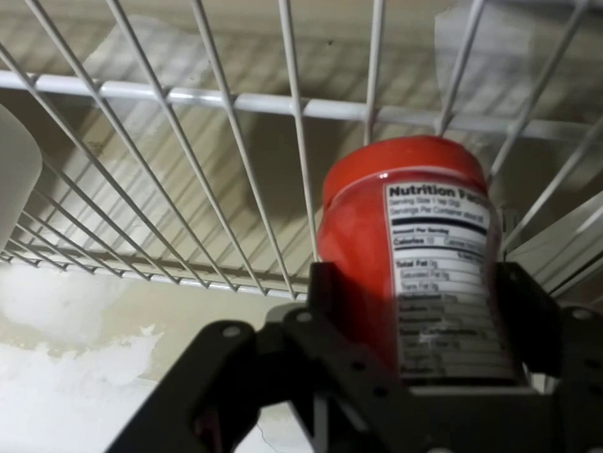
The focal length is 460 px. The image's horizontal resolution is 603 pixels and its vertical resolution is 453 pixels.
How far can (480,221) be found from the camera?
0.147m

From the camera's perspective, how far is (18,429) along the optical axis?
39.1 centimetres

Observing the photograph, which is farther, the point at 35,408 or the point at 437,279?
the point at 35,408

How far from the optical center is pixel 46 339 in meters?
0.421

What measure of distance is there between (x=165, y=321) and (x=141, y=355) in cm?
3.4

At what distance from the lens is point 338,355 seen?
0.319ft

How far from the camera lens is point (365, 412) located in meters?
0.081

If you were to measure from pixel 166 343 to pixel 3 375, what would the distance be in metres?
0.140

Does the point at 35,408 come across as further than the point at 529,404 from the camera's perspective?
Yes

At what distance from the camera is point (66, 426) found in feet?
1.273

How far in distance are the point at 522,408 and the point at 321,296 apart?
0.063 metres

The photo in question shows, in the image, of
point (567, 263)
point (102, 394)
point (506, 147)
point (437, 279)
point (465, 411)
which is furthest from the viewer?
point (102, 394)

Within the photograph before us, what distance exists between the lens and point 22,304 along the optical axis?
436 mm

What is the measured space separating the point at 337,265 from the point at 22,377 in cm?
37.5

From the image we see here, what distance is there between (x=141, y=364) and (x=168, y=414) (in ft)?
1.129

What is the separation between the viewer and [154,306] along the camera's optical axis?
0.423 metres

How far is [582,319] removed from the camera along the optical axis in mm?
116

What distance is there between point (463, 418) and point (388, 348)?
4.3 cm

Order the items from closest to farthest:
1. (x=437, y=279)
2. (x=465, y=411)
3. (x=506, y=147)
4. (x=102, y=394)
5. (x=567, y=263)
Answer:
1. (x=465, y=411)
2. (x=437, y=279)
3. (x=506, y=147)
4. (x=567, y=263)
5. (x=102, y=394)

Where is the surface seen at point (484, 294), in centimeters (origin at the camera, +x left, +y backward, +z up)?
(-5.5, -13.5, -2.0)

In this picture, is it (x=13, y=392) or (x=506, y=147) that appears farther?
(x=13, y=392)

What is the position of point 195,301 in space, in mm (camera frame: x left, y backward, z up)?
(95, -421, -67)

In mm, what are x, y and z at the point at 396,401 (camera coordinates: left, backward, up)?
(-17, -82, -31)
